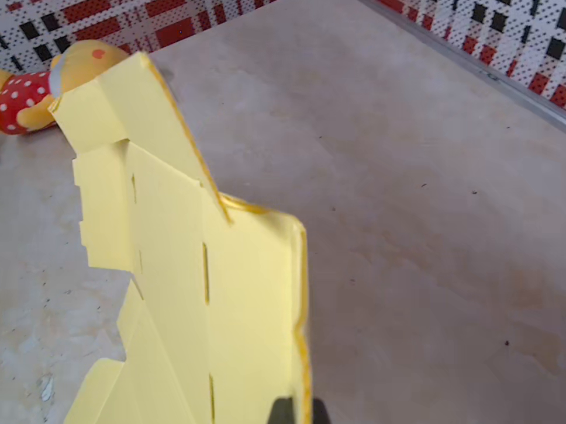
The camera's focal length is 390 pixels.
(1) Distance from camera: which is greater, the surface at x=55, y=48 or the surface at x=211, y=189?
Solution: surface at x=55, y=48
(2) Distance from camera: which is greater, the surface at x=348, y=23 or the surface at x=420, y=93?
Solution: surface at x=348, y=23
(3) Distance from camera: which is greater, the surface at x=469, y=55 or the surface at x=279, y=399?
Solution: surface at x=469, y=55
